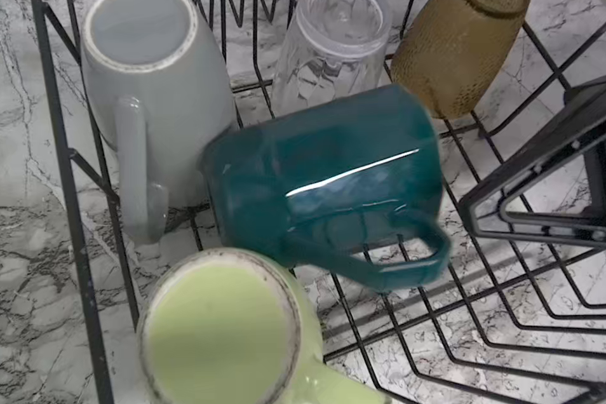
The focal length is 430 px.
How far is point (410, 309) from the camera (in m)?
0.29
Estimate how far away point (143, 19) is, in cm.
19.1
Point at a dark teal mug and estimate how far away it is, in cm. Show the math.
Location: (326, 180)
Edge pixels: (219, 234), (442, 175)
Apparent span = sqrt((442 - 219)^2 + (234 - 175)^2) = 231 px
Physical span ≈ 10.2 cm
Distance = focal length * physical span / apparent span = 430 * 10.2 / 231 = 19.0 cm
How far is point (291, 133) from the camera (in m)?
0.19
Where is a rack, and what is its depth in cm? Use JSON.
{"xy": [545, 347], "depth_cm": 28.6}
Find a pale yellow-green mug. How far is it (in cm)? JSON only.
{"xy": [237, 373], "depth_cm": 13.1}
